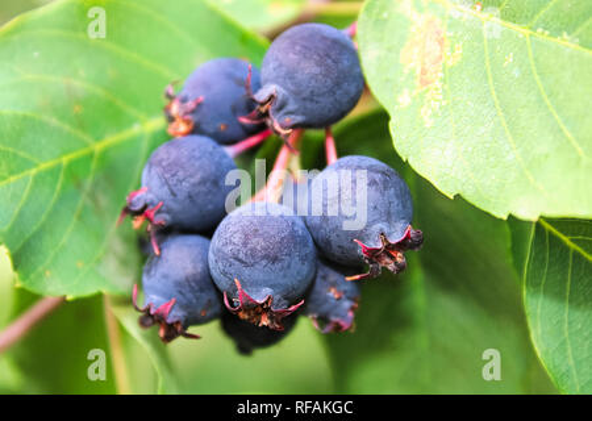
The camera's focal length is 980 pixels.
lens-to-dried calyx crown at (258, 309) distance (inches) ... 3
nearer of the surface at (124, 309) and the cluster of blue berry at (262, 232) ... cluster of blue berry at (262, 232)
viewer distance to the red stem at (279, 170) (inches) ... 4
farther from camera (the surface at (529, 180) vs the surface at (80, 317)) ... surface at (80, 317)
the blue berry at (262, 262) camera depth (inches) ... 3
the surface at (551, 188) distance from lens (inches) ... 3
